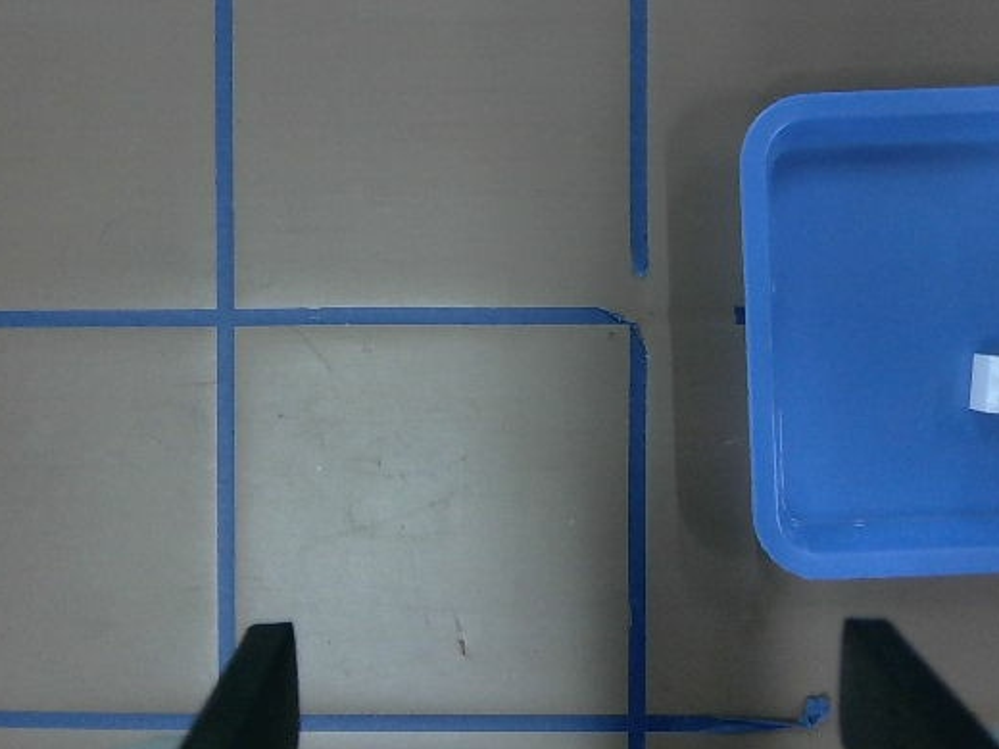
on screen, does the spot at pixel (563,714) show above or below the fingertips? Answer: below
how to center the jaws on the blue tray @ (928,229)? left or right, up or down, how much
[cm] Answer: 23.2 centimeters right, 6.7 centimeters up
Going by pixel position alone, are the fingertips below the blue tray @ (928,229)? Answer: yes
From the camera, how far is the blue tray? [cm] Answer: 51.3 centimeters
